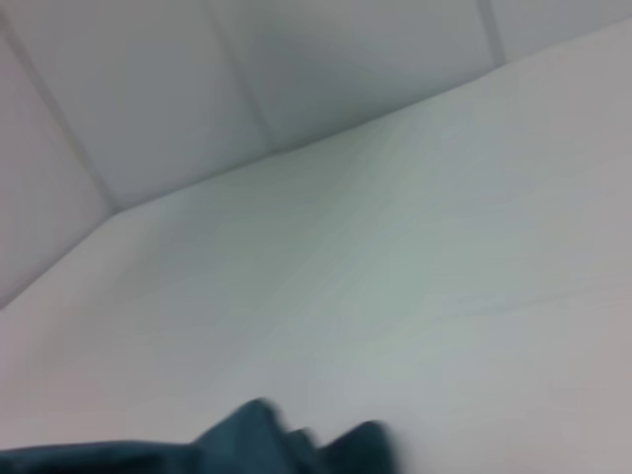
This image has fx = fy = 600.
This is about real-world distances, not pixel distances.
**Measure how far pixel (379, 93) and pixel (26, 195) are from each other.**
approx 62.9 cm

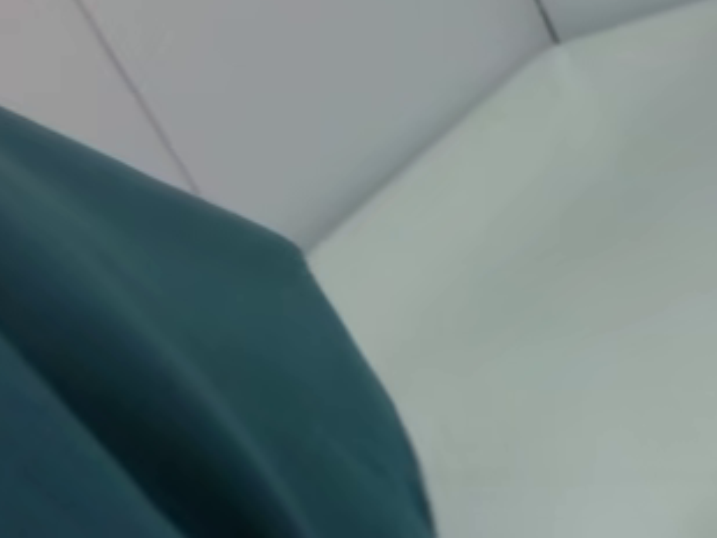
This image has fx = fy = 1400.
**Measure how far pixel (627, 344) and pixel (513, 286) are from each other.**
approx 14.9 cm

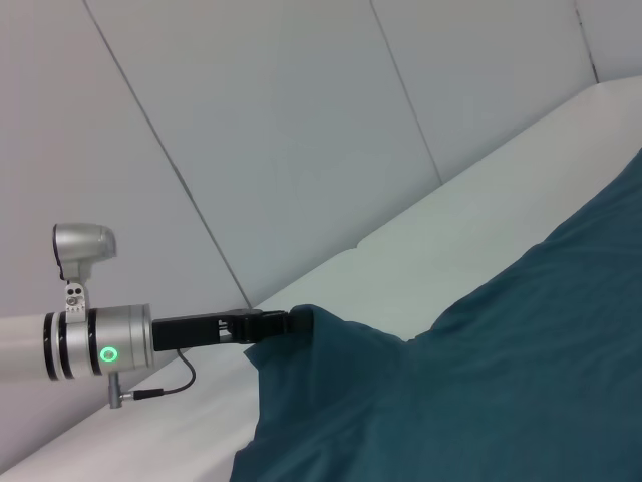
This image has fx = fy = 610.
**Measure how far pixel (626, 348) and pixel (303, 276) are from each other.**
approx 52.6 cm

